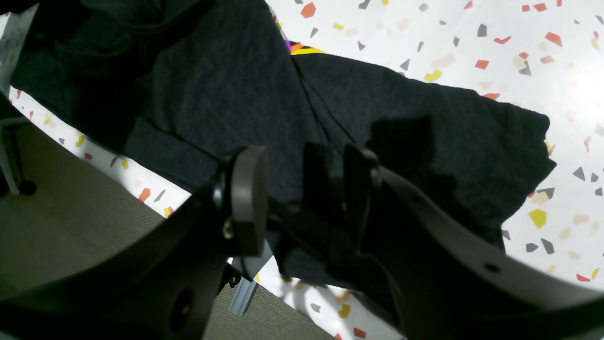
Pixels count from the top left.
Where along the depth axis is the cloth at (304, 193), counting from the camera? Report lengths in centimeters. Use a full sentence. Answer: The distance from the camera to the cloth at (304, 193) is 21.8 cm.
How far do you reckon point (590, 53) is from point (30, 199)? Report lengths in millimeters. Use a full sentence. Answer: From point (590, 53) to point (30, 199) it is 1831 mm.
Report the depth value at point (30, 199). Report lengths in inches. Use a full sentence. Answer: Point (30, 199) has a depth from the camera of 47.3 in.
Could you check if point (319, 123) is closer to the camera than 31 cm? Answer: Yes
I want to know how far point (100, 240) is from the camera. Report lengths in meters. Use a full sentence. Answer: From where the picture was taken, point (100, 240) is about 1.134 m away.
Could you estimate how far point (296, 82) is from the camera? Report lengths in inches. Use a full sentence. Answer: Point (296, 82) sits 8.9 in from the camera.
